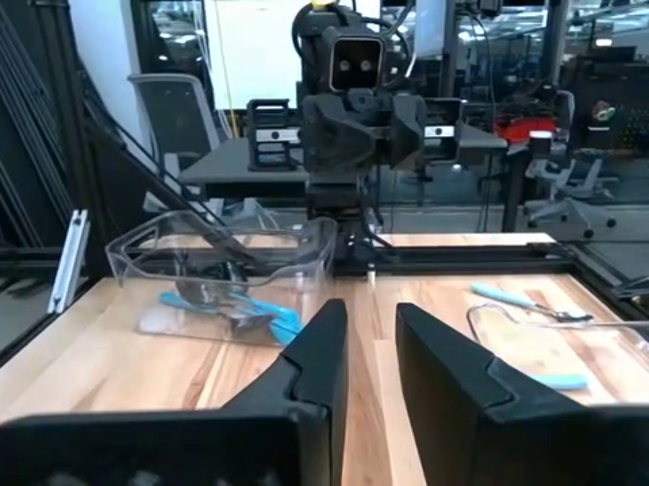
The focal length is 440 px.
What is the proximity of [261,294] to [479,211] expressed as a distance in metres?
3.178

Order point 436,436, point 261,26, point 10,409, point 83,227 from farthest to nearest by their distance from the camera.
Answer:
point 261,26, point 83,227, point 10,409, point 436,436

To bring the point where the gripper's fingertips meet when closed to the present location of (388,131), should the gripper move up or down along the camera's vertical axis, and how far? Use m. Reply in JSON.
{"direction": "up", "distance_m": 0.110}

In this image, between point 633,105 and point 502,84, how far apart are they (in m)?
1.412

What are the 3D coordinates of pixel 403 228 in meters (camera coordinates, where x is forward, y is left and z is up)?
(3.123, -0.572, 0.103)

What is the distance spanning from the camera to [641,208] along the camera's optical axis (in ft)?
10.810

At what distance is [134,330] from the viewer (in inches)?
21.19

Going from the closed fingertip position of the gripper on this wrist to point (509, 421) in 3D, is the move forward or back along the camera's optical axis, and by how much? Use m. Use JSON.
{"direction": "back", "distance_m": 0.055}

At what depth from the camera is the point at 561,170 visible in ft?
10.280

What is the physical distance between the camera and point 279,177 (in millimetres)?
1038

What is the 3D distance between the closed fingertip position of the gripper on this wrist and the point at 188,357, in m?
0.426

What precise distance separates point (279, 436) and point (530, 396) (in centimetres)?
4.3

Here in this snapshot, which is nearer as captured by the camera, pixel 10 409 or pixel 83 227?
pixel 10 409

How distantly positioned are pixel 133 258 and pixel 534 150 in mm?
2104

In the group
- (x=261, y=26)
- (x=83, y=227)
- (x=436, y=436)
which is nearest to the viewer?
(x=436, y=436)

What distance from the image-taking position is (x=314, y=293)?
0.529m

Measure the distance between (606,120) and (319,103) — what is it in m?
2.122

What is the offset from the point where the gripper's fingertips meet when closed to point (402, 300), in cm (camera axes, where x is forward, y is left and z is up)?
(48.6, -9.3, -6.0)

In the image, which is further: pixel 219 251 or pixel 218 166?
pixel 218 166

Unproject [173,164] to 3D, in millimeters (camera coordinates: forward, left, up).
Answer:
(2274, 775, 409)

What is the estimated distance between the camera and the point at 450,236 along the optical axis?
2.652 ft

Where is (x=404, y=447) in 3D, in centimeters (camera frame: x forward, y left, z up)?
(36.2, -6.8, -17.1)

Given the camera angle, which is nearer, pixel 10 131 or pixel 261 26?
pixel 10 131

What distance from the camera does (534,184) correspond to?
3.330 metres

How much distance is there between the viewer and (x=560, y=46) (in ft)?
10.164

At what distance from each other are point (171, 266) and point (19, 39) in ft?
8.511

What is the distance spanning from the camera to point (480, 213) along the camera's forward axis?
3366 millimetres
